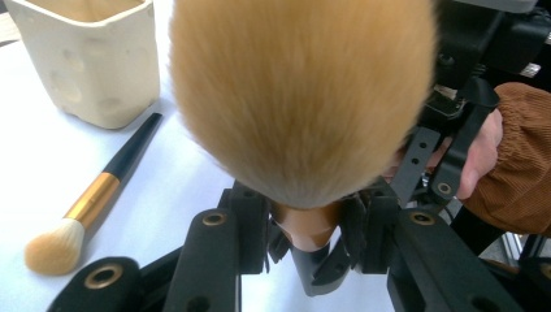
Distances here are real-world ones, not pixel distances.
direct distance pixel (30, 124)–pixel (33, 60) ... 0.064 m
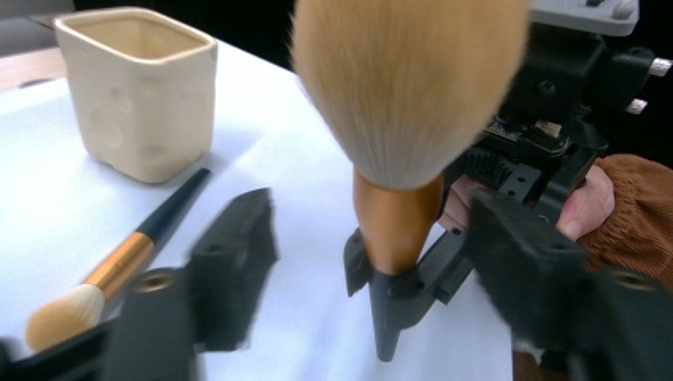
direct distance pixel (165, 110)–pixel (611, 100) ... 0.258 m
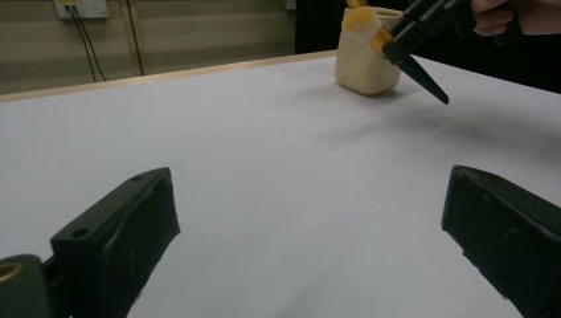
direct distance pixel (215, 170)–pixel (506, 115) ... 0.409 m
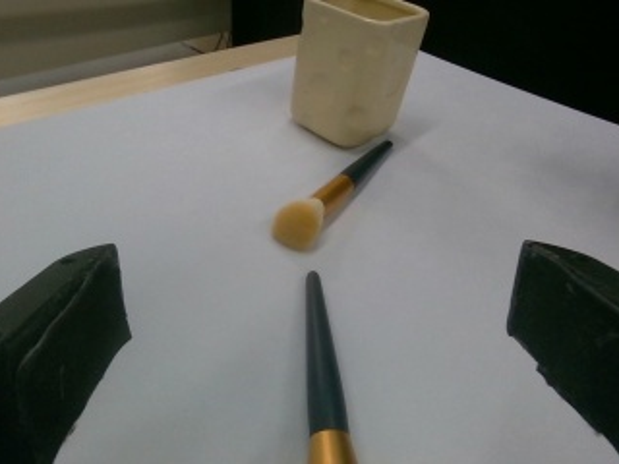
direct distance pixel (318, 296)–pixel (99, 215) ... 0.153 m
